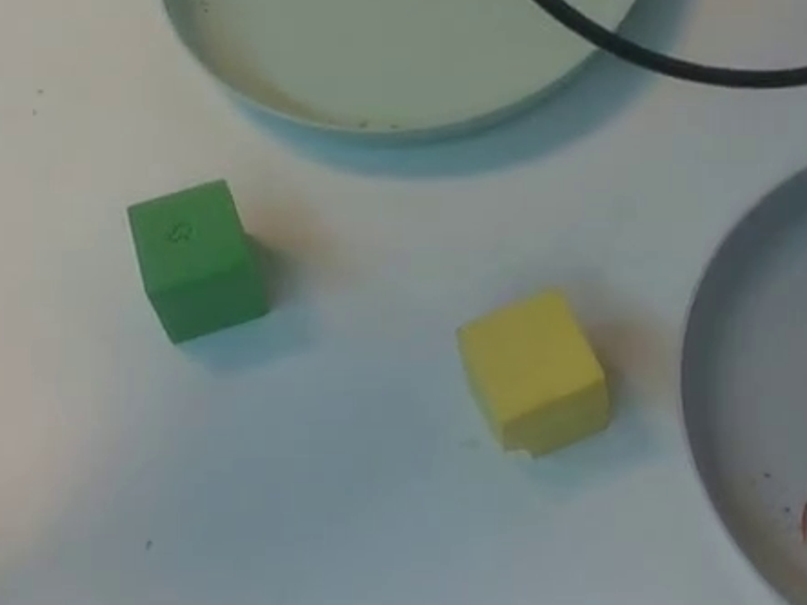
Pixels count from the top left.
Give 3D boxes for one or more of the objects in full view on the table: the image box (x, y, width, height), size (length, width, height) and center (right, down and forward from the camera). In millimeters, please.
- yellow cube: [458, 291, 153, 165]; [37, 36, 35]; [40, 26, 504] mm
- green cube: [129, 180, 140, 163]; [36, 36, 34]; [-66, -11, 540] mm

